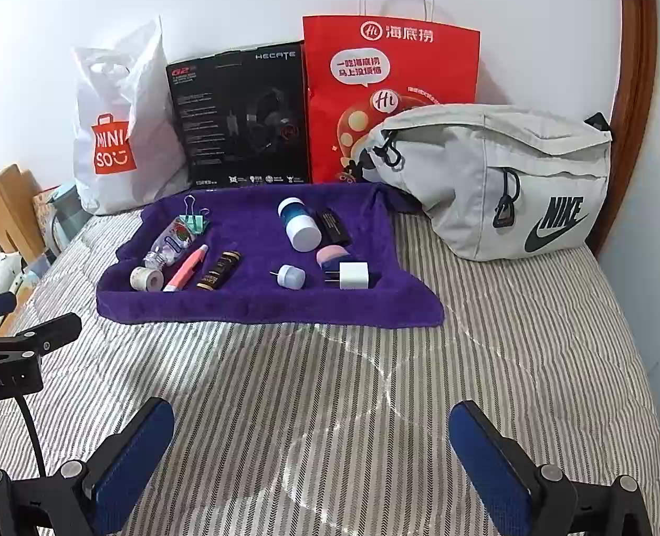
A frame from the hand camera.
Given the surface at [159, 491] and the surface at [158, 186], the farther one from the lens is the surface at [158, 186].
